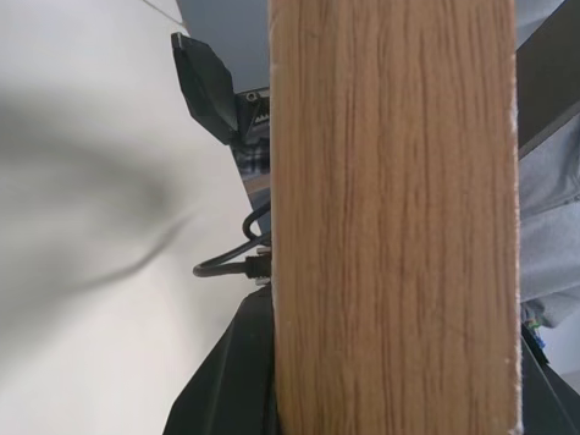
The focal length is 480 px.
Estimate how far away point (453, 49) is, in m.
0.061
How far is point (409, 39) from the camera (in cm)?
6.1
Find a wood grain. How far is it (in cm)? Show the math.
Pixel: (391, 253)
Edges: (272, 254), (516, 251)
Size in pixels = sqrt((516 - 272)^2 + (254 - 251)^2) = 244 px
True size: about 3.1 cm
Depth = focal length * true size / size in pixels = 480 * 3.1 / 244 = 6.1 cm
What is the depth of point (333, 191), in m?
0.060
